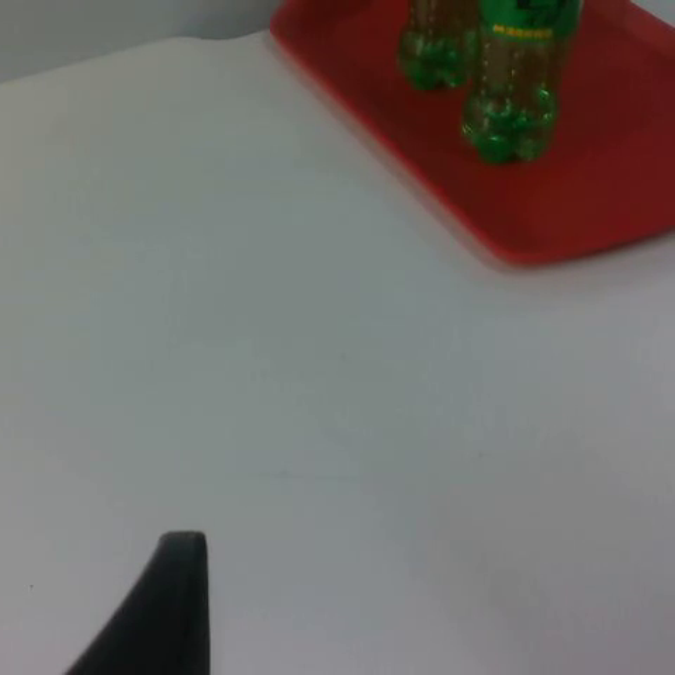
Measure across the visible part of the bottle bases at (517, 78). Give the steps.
Actual size ≈ 5.4 cm
Opposite edges: (473, 72), (558, 85)
Size in pixels = √((558 - 473)² + (85 - 72)²) = 86 px
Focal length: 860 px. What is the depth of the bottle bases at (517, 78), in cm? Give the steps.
Distance = focal length × actual size / size in pixels = 860 × 5.4 / 86 = 54.0 cm
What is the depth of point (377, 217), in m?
0.575
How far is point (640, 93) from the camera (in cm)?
62.9
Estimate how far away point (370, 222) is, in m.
0.571
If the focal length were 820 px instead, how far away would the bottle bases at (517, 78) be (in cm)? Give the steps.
Distance = focal length × actual size / size in pixels = 820 × 5.4 / 86 = 51.5 cm
